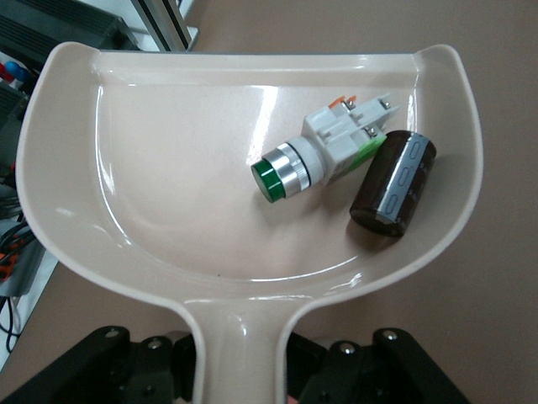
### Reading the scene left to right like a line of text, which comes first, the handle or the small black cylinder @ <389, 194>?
the handle

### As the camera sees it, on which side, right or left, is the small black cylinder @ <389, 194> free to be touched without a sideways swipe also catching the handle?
right

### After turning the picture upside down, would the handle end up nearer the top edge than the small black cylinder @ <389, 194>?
yes

